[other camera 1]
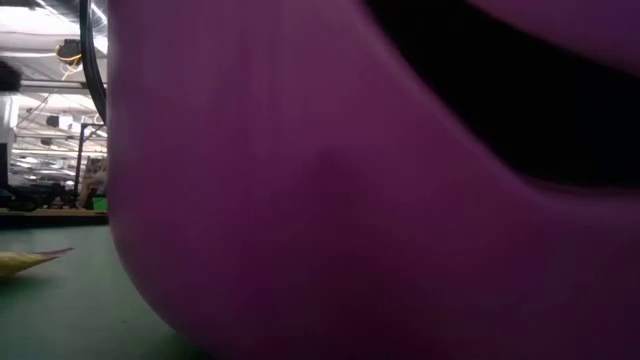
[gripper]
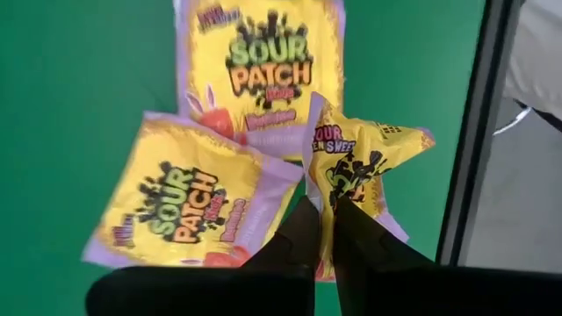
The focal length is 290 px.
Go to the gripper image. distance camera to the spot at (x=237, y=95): 5.1 inches.
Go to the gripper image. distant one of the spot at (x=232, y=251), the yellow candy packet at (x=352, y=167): The spot at (x=232, y=251).
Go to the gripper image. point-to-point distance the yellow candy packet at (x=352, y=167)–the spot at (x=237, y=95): 2.5 inches.
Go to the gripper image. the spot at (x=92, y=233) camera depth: 5.4 inches.
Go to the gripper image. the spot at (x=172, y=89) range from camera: 5.2 inches.
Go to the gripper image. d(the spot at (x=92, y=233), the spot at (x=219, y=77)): 3.9 inches.
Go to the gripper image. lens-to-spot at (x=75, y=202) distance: 5.3 inches.
